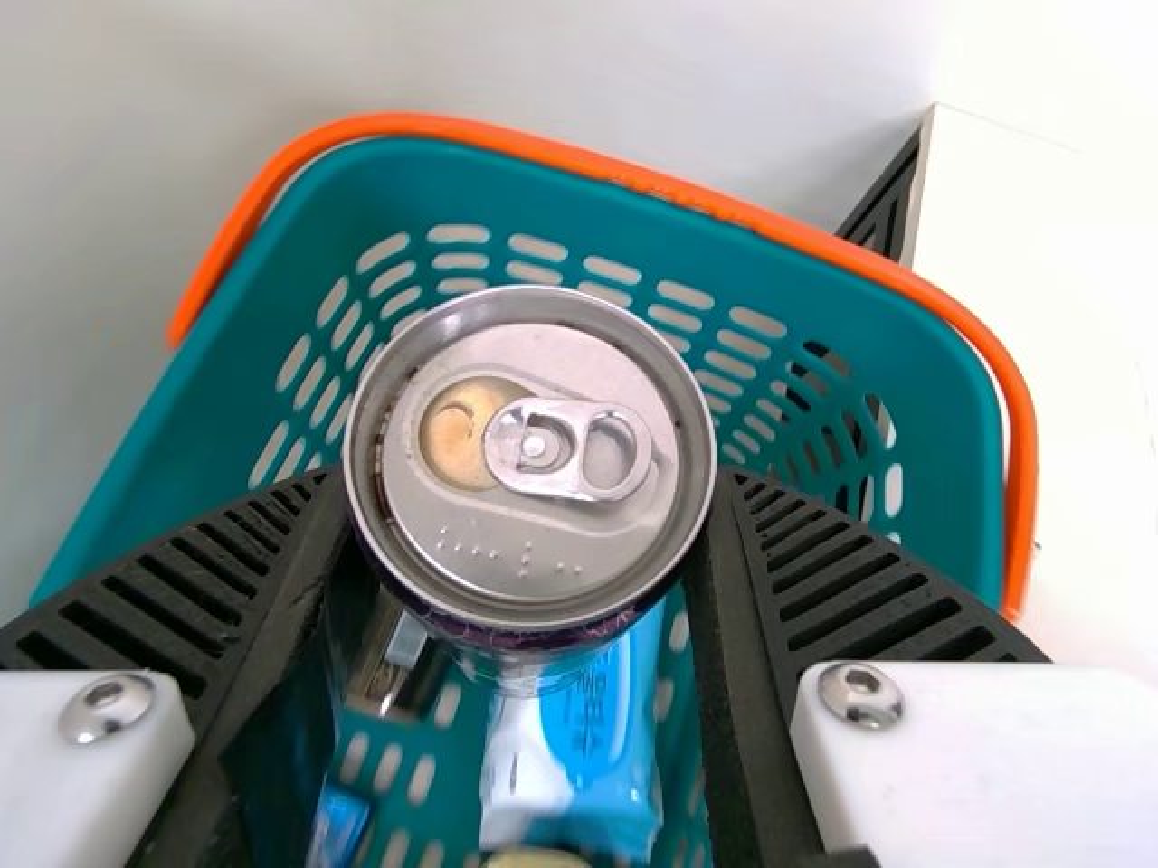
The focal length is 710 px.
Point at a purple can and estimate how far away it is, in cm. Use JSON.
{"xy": [541, 539], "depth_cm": 10.4}
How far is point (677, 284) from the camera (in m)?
0.306
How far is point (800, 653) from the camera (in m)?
0.081
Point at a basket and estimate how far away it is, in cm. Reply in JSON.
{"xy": [869, 346], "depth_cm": 28.6}
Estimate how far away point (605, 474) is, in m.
0.108
